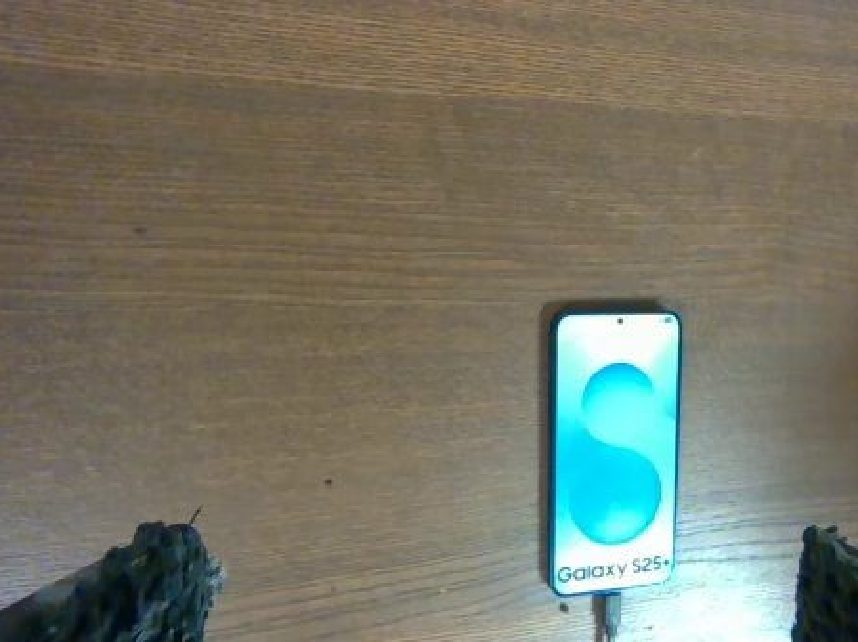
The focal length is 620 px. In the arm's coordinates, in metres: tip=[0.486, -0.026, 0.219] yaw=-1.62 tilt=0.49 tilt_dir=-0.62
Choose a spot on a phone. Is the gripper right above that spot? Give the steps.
Phone: at (618, 350)
Going straight down, the gripper lands at: (389, 389)
Offset right in the image ≈ 0.120 m
Offset up in the image ≈ 0.019 m
Image right, in the arm's axes = (cos(yaw), sin(yaw)) = (cos(-1.62), sin(-1.62)) = (-0.049, -0.999)
Image up, in the arm's axes = (-sin(yaw), cos(yaw)) = (0.999, -0.049)
Move = offset right × image right + offset up × image up = 0.120 × (-0.049, -0.999) + 0.019 × (0.999, -0.049) = (0.013, -0.121) m
New position = tip + move = (0.486, -0.026) + (0.013, -0.121) = (0.499, -0.147) m
Length of the move = √(0.013² + (-0.121)²) = 0.122 m
Lined up (within 0.02 m)? 0.122 ≥ 0.02, so no
